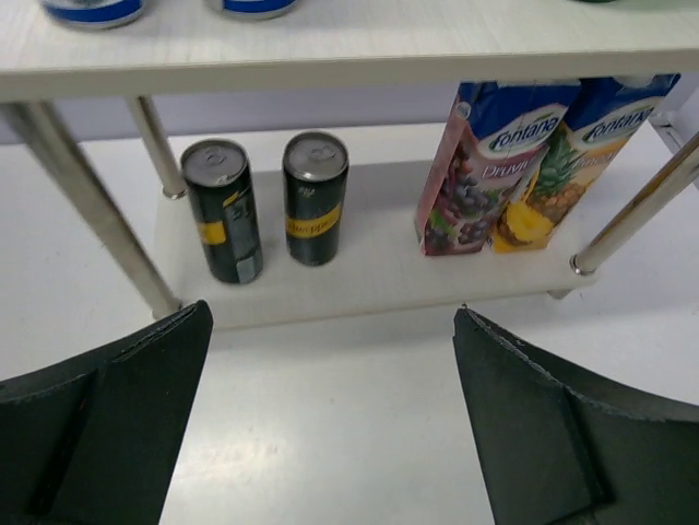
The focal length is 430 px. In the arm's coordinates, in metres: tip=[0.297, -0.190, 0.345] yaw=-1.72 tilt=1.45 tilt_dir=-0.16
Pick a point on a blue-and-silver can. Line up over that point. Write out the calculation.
Blue-and-silver can: at (93, 19)
Going straight down, the gripper lands at: (310, 460)
Error right in the picture ≈ -0.116 m
Error up in the picture ≈ 0.134 m
Picture right, in the arm's axes = (cos(yaw), sin(yaw)) = (cos(-1.72), sin(-1.72)) = (-0.149, -0.989)
Picture up, in the arm's axes = (-sin(yaw), cos(yaw)) = (0.989, -0.149)
Move = error right * picture right + error up * picture up = -0.116 * (-0.149, -0.989) + 0.134 * (0.989, -0.149) = (0.150, 0.095) m
New position = tip + move = (0.297, -0.190) + (0.150, 0.095) = (0.447, -0.095) m
Length of the move = sqrt(0.150^2 + 0.095^2) = 0.178 m
Already lined up (within 0.02 m)? 0.178 >= 0.02, so no
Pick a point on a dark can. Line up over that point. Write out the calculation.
Dark can: at (214, 164)
Going straight down, the gripper lands at: (310, 460)
Error right in the picture ≈ -0.091 m
Error up in the picture ≈ 0.183 m
Picture right, in the arm's axes = (cos(yaw), sin(yaw)) = (cos(-1.72), sin(-1.72)) = (-0.149, -0.989)
Picture up, in the arm's axes = (-sin(yaw), cos(yaw)) = (0.989, -0.149)
Move = error right * picture right + error up * picture up = -0.091 * (-0.149, -0.989) + 0.183 * (0.989, -0.149) = (0.195, 0.063) m
New position = tip + move = (0.297, -0.190) + (0.195, 0.063) = (0.492, -0.127) m
Length of the move = sqrt(0.195^2 + 0.063^2) = 0.205 m
Already lined up (within 0.02 m)? 0.205 >= 0.02, so no
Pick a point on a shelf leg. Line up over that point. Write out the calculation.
Shelf leg: at (37, 125)
Going straight down, the gripper lands at: (310, 460)
Error right in the picture ≈ -0.154 m
Error up in the picture ≈ 0.111 m
Picture right, in the arm's axes = (cos(yaw), sin(yaw)) = (cos(-1.72), sin(-1.72)) = (-0.149, -0.989)
Picture up, in the arm's axes = (-sin(yaw), cos(yaw)) = (0.989, -0.149)
Move = error right * picture right + error up * picture up = -0.154 * (-0.149, -0.989) + 0.111 * (0.989, -0.149) = (0.133, 0.136) m
New position = tip + move = (0.297, -0.190) + (0.133, 0.136) = (0.430, -0.054) m
Length of the move = sqrt(0.133^2 + 0.136^2) = 0.190 m
Already lined up (within 0.02 m)? 0.190 >= 0.02, so no
